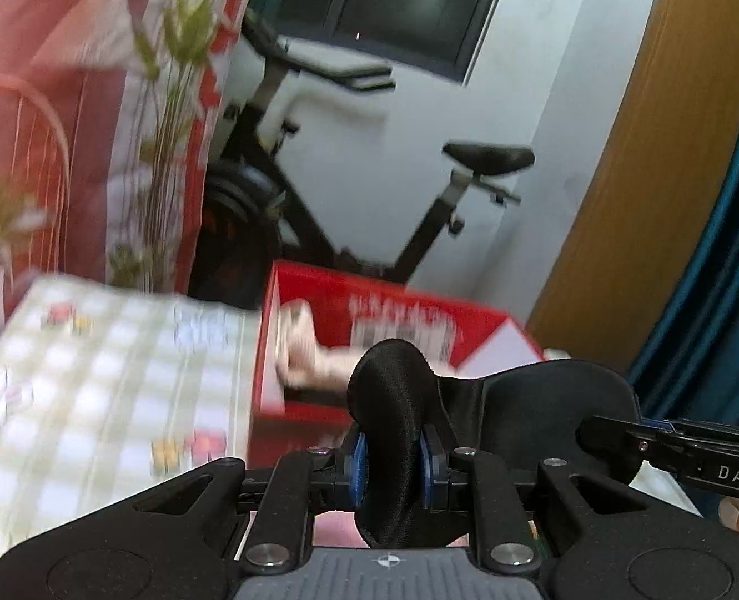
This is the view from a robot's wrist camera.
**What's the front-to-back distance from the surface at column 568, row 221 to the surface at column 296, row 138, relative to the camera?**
I'd say 393 mm.

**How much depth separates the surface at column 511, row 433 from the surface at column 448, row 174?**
Approximately 1143 mm.

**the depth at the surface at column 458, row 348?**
About 523 mm from the camera.

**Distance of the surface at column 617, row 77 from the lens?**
About 746 mm.

